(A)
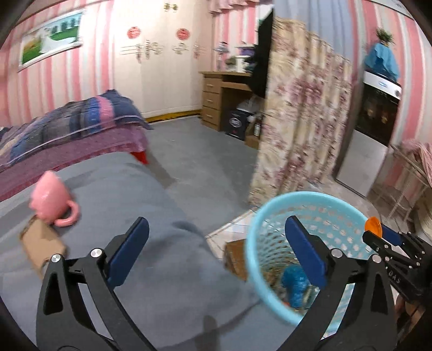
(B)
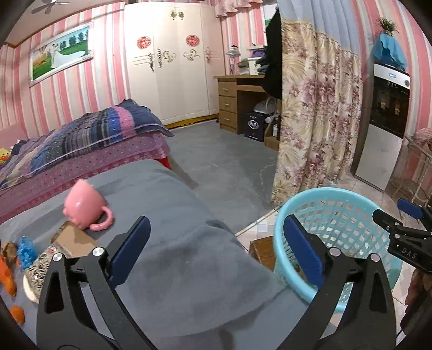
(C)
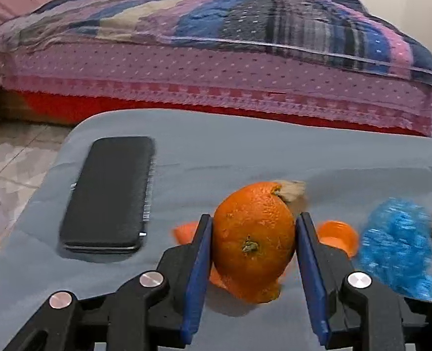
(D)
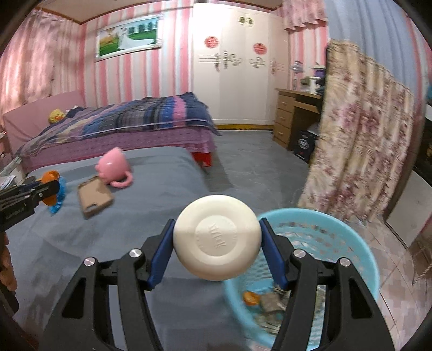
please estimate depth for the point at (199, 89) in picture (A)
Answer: 251.9 centimeters.
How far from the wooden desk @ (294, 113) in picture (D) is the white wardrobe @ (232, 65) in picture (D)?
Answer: 121.3 centimeters.
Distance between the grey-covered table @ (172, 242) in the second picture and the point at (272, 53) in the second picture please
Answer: 138.3 centimeters.
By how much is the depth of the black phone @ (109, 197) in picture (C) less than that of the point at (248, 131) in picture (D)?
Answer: 223.0 centimeters.
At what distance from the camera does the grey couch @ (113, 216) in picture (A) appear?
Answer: 21.2 centimeters.
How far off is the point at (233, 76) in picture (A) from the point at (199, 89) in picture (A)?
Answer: 105.5 centimeters.
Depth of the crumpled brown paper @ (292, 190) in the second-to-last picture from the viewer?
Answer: 24.7 centimeters.
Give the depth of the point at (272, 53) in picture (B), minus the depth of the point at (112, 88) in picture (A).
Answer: -113.0 centimeters.
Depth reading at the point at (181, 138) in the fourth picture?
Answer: 110.8 centimeters.
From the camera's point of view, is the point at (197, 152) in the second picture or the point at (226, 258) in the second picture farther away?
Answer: The point at (197, 152) in the second picture.
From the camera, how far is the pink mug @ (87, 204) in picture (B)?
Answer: 21.9 centimeters.
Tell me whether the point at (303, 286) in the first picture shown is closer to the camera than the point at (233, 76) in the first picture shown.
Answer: Yes.
